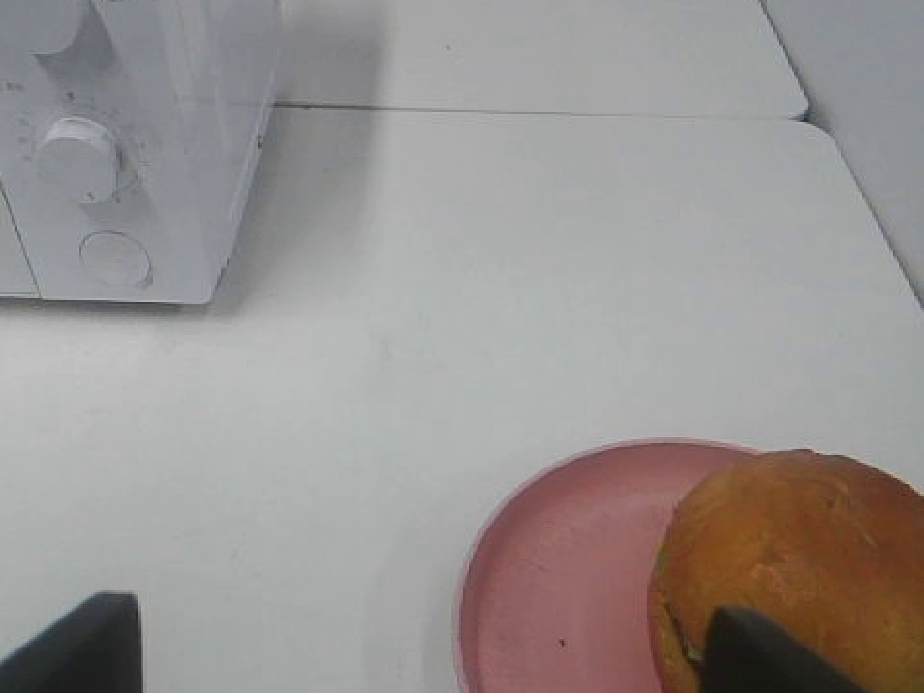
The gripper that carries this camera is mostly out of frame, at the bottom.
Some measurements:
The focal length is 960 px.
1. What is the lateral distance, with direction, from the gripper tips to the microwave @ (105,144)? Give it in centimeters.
14.2 cm left
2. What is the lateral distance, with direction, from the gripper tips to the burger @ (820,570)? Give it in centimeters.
12.4 cm right
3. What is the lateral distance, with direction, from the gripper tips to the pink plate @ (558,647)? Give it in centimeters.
5.5 cm right
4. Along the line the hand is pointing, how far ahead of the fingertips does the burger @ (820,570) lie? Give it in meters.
0.163 m
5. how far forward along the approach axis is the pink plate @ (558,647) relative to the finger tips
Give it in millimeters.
227 mm
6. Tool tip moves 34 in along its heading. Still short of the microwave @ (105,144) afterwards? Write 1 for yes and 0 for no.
0
